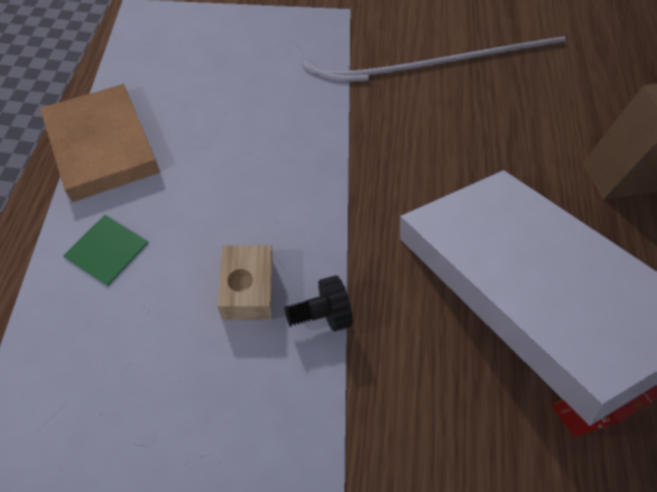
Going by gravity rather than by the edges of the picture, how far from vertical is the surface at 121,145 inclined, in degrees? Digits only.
90

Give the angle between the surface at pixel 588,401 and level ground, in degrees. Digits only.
90

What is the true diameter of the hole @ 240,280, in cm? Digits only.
2.3

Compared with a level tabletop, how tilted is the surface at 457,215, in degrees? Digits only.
18

